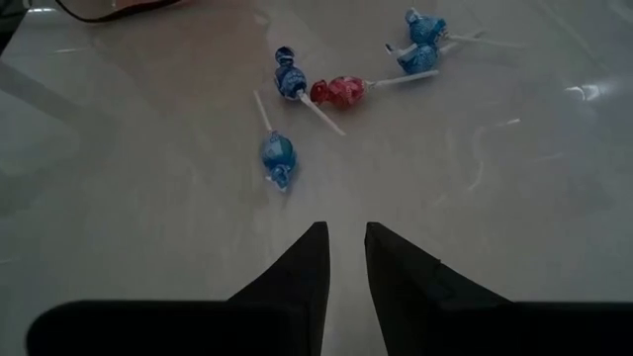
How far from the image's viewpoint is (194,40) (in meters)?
0.278

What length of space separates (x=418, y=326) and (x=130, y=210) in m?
0.180

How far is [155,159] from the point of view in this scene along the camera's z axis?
0.206 metres

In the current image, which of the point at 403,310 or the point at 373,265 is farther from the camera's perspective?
the point at 373,265

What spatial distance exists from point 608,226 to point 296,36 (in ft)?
0.777

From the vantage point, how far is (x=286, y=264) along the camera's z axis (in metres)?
0.073

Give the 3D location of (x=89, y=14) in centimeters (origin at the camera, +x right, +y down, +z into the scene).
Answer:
(-23.6, -17.0, 32.7)

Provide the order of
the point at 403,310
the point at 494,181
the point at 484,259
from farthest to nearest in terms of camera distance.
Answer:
the point at 494,181, the point at 484,259, the point at 403,310

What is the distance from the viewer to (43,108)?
251mm

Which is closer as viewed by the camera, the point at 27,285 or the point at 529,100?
the point at 27,285

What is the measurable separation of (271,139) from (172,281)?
3.51 inches

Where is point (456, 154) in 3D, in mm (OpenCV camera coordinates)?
(77, -14, 180)

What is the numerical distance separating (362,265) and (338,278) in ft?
0.042

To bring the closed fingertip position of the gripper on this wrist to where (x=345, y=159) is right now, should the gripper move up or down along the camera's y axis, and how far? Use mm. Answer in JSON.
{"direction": "up", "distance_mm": 30}

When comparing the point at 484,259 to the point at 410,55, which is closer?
the point at 484,259

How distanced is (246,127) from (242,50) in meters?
0.086

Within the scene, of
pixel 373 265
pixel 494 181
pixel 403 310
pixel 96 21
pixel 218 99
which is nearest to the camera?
pixel 403 310

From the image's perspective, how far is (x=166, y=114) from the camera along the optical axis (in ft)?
0.751

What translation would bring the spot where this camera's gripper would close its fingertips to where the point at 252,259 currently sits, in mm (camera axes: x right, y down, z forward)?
(-44, 21, 52)

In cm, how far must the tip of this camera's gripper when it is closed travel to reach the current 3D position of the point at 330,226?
5.7

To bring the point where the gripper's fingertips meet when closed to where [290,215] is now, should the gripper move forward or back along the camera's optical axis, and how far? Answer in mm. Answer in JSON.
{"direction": "forward", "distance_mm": 63}

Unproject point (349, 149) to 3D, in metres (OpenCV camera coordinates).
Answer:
(0.018, -0.018, 0.191)

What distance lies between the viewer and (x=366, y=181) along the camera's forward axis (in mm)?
177

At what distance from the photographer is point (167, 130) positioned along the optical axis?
0.723 feet

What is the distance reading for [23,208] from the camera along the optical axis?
198 mm

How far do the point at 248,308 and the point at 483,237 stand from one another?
0.479 feet

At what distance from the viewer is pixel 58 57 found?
0.290 m
